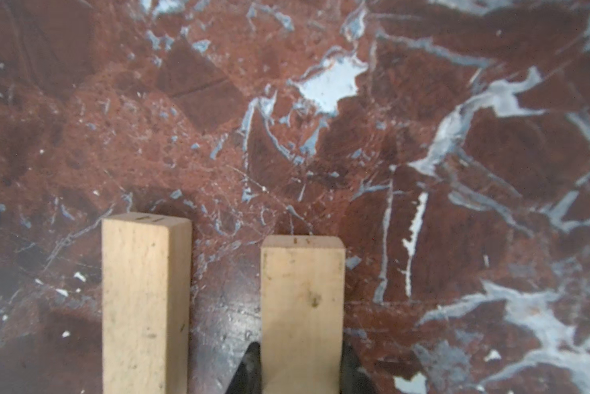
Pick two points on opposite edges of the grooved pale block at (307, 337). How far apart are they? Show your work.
Real size ≈ 2.4 cm
Edges: (262, 337), (342, 337)
Size in the image = 342 - 262 = 80 px
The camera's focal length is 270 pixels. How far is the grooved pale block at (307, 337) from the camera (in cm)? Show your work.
Depth = focal length × real size / size in the image = 270 × 2.4 / 80 = 8.1 cm
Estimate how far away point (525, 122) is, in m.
0.082
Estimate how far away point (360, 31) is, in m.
0.086
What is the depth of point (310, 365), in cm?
8.2
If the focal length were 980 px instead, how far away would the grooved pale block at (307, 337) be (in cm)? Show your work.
Depth = focal length × real size / size in the image = 980 × 2.4 / 80 = 29.4 cm
